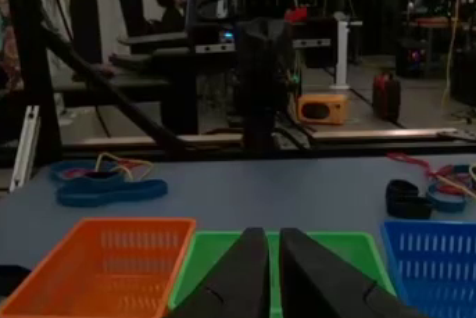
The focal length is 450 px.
What's the distance from the claw tips to the orange basket at x=95, y=292 (cm)?
It measures 34.4 cm.
Would lining up on the green basket at x=354, y=247 mean heading right? Answer yes or no.
Yes
As viewed from the wrist camera, by how much is the blue basket at x=471, y=275 above or below the gripper's line (cm)?
It's 17.3 cm down.
Forward distance along the tool axis, fingertips to the green basket at x=354, y=247 (cm)?
24.3 cm or so.
How far is the blue basket at x=471, y=275 laterally from where the fingertips are (cm)?
Looks like 20.1 cm to the right.
